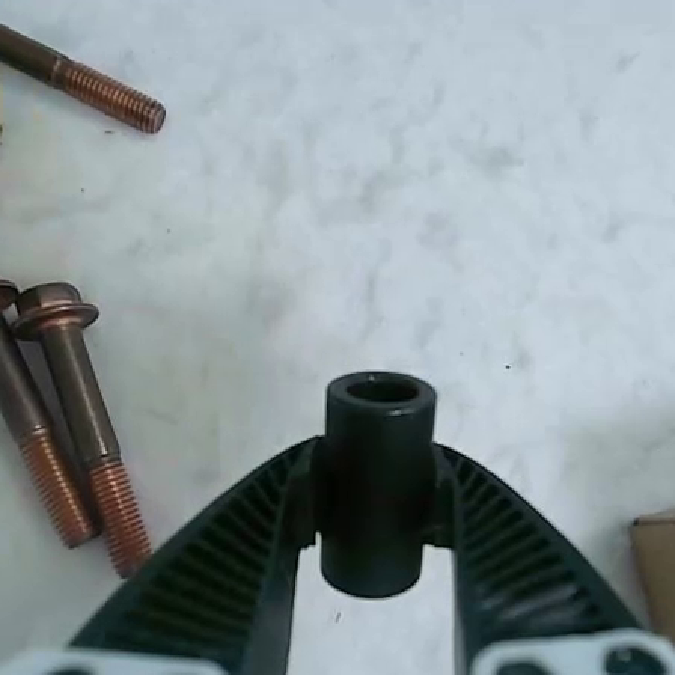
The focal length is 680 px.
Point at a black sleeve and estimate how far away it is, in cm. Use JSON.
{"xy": [381, 422], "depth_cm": 11.6}
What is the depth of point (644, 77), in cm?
23.6
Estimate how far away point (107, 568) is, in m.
0.170
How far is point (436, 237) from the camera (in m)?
0.208
